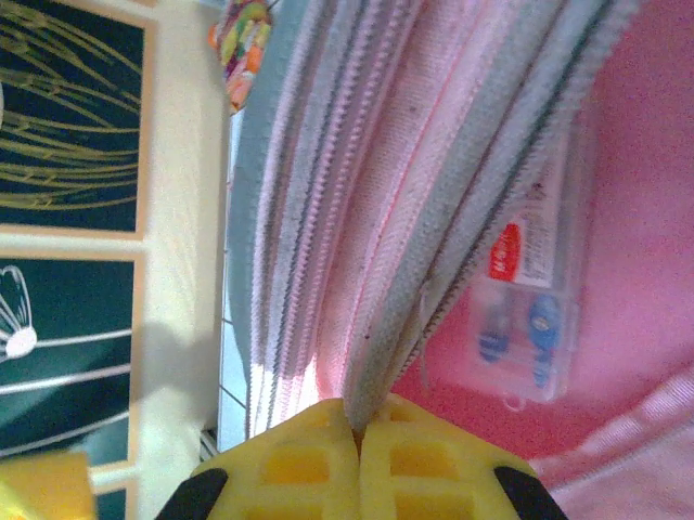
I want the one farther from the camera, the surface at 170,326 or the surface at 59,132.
surface at 170,326
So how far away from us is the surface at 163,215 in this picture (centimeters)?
66.2
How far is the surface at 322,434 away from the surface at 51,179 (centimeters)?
66.7
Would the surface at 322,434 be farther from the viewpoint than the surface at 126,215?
no
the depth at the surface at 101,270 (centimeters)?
62.1
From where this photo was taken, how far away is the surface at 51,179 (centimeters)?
58.5
